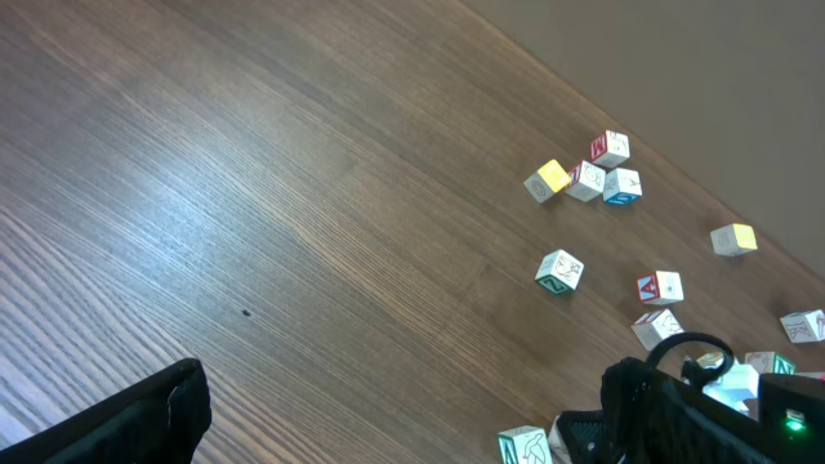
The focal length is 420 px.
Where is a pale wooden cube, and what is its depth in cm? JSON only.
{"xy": [731, 237], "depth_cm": 49.5}
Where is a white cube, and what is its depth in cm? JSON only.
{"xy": [658, 324], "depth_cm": 41.4}
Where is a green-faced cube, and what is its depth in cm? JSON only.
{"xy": [562, 268], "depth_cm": 40.4}
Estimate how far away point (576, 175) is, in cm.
45.5
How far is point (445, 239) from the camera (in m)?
0.414
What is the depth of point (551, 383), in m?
0.392
